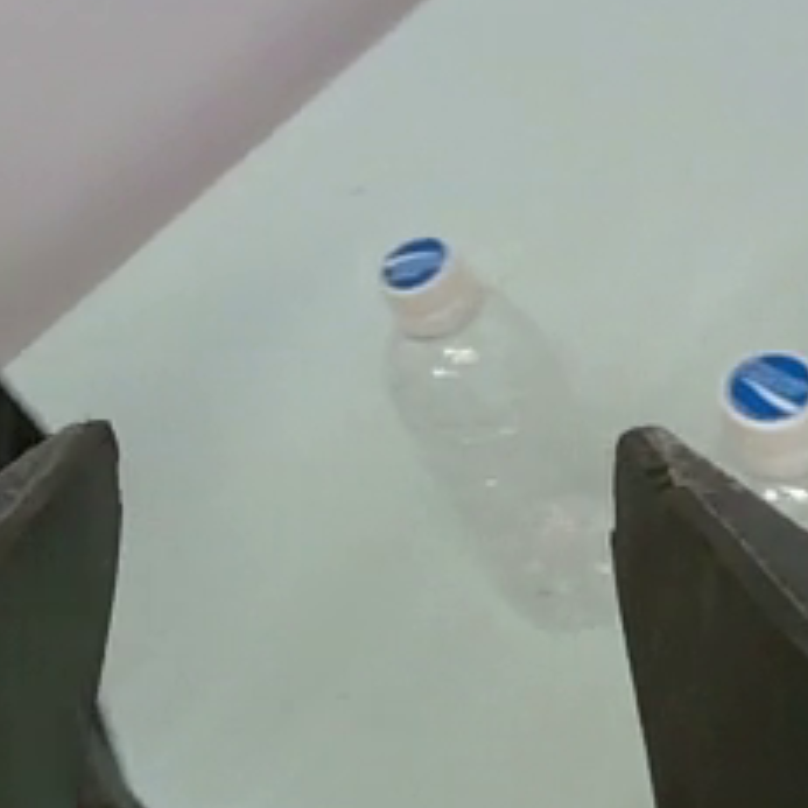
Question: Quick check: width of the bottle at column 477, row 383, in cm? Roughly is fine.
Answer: Probably around 6 centimetres.

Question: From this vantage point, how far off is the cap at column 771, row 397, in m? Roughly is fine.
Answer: 0.38 metres or so.

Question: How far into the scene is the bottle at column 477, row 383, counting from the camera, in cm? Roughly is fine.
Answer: That's 49 centimetres.

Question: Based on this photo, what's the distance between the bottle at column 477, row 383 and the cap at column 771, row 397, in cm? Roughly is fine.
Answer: They're about 13 centimetres apart.

